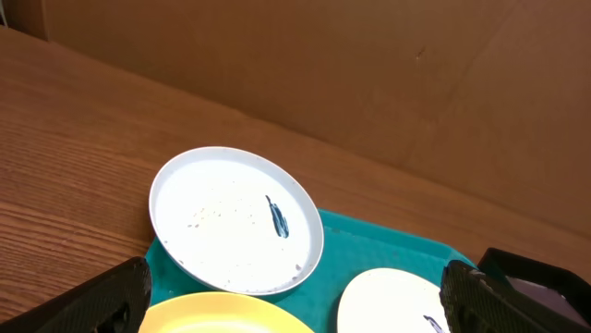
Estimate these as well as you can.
<question>Distance the end effector must still advance to draw level with the tray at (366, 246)?
A: 23 cm
B: 13 cm</question>
<answer>A</answer>
<question>Along the tool's pointing axis, how far past the tip is the white plate at (224, 243)?
A: 29 cm
B: 16 cm</question>
<answer>B</answer>
<question>how much left or right till im lined up with the white plate at (224, 243)
A: 7 cm right
B: 7 cm left</question>
<answer>B</answer>
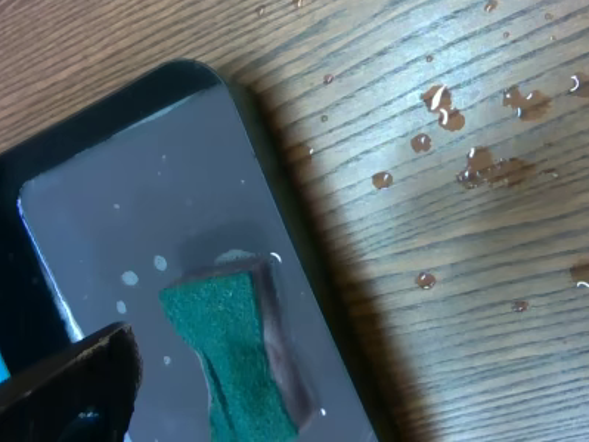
<question>Distance the end effector must still advance to draw level with the green sponge?
A: 13 cm
B: 28 cm</question>
<answer>A</answer>
<question>how much left or right till im lined up with the green sponge
A: 8 cm left
B: 8 cm right</question>
<answer>A</answer>
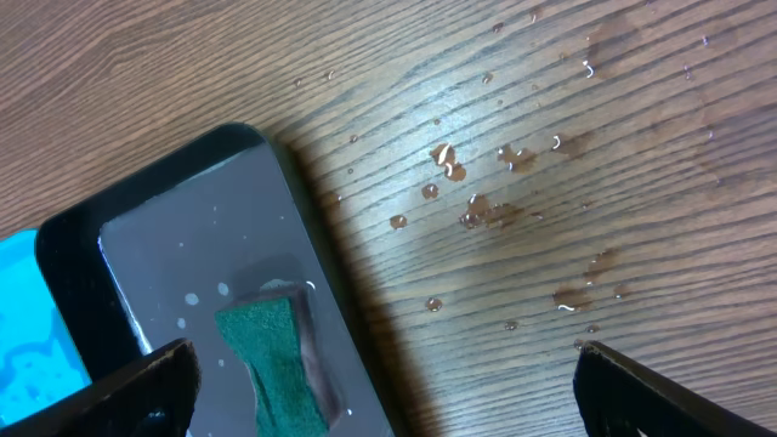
<question>Distance the end effector must still advance to draw level with the green sponge?
A: 4 cm
B: 7 cm
C: 11 cm</question>
<answer>C</answer>
<question>how much left or right till im lined up with the green sponge
A: 8 cm right
B: 8 cm left</question>
<answer>B</answer>
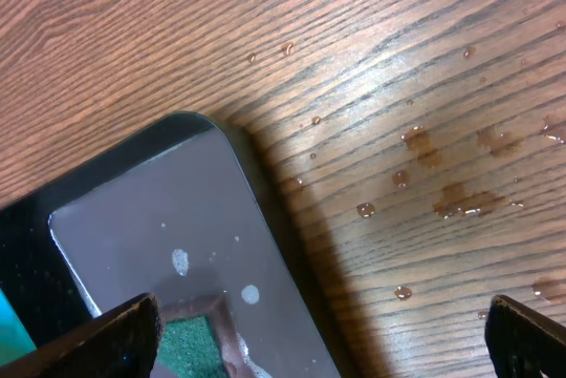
<question>Distance the end effector must still advance to draw level with the green sponge?
A: 1 cm
B: 2 cm
C: 8 cm
D: 4 cm</question>
<answer>C</answer>
<question>how much left or right till im lined up with the green sponge
A: 8 cm left
B: 8 cm right</question>
<answer>A</answer>
